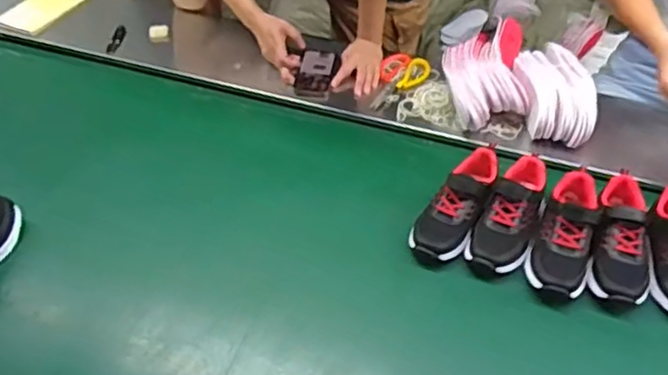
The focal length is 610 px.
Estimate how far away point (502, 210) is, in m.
0.95
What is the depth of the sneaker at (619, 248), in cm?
94.3
